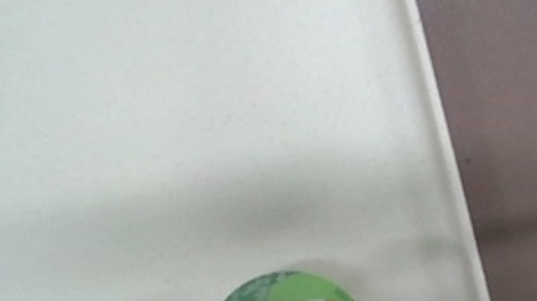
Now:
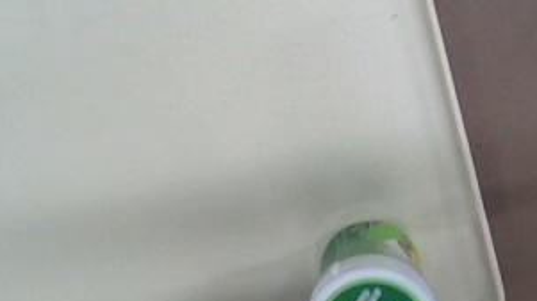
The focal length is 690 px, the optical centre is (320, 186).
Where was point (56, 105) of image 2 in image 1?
out of view
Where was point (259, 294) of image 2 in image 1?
out of view
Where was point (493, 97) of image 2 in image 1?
[492, 90]
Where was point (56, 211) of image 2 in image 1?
out of view
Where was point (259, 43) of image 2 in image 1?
[154, 11]
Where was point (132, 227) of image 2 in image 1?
out of view
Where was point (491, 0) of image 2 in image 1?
out of view
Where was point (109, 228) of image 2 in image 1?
out of view
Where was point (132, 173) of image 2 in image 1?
out of view
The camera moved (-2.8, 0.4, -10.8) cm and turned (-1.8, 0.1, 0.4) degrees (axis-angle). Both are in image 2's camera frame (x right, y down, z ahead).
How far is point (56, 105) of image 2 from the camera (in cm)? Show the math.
In image 1: out of view, so can't triangulate
Estimated depth ≈ 35.5 cm
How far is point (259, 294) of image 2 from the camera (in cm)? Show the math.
In image 1: out of view, so can't triangulate
Estimated depth ≈ 36.8 cm
